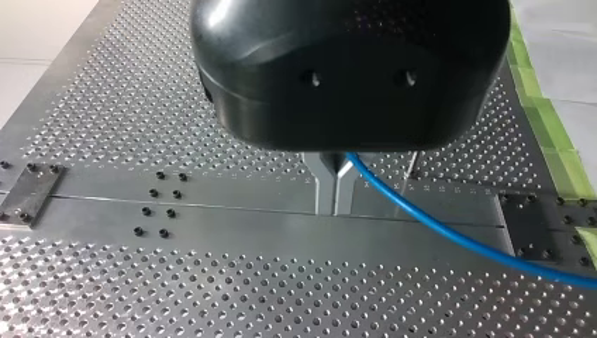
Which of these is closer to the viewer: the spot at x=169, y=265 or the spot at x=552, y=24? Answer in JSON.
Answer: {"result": "spot at x=169, y=265"}
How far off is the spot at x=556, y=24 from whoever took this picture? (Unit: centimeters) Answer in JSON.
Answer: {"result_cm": 86.5}
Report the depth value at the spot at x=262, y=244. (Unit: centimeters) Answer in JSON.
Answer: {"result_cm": 50.8}
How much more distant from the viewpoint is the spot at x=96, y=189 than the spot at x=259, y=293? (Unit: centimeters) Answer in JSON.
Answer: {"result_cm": 9.0}
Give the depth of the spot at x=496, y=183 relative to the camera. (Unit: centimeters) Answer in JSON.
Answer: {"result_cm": 57.9}
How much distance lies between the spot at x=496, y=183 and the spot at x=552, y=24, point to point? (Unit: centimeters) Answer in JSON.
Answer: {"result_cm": 49.2}
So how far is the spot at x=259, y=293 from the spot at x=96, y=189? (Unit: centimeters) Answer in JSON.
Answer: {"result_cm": 26.3}
